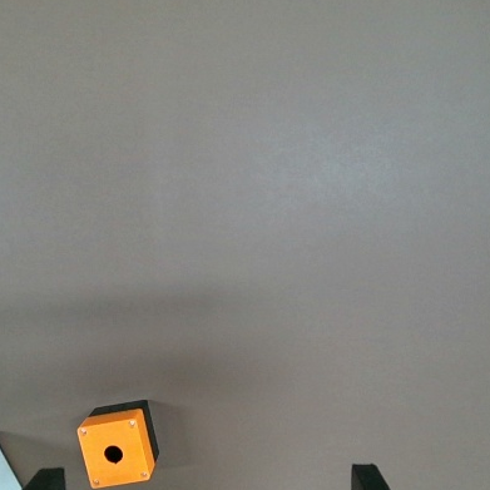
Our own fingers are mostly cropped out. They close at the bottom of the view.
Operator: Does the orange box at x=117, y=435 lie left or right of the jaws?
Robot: Left
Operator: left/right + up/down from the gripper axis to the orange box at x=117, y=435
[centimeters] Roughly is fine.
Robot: 13 centimeters left, then 15 centimeters down
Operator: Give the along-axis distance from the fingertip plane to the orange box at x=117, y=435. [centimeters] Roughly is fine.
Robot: 38 centimeters
